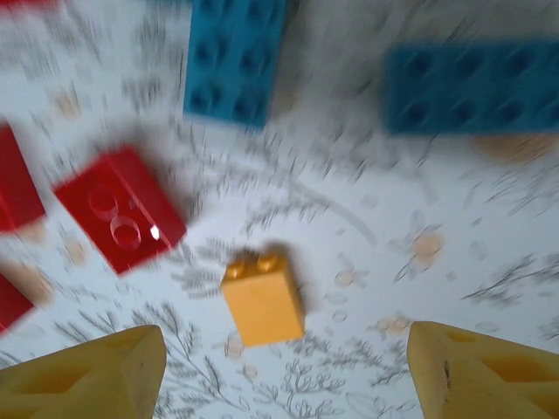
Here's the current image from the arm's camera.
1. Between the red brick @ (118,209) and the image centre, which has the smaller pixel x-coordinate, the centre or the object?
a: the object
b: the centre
a: the object
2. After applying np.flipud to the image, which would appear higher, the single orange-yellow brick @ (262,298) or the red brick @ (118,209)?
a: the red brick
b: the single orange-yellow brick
b: the single orange-yellow brick
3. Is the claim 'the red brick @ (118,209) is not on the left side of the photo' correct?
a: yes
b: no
b: no
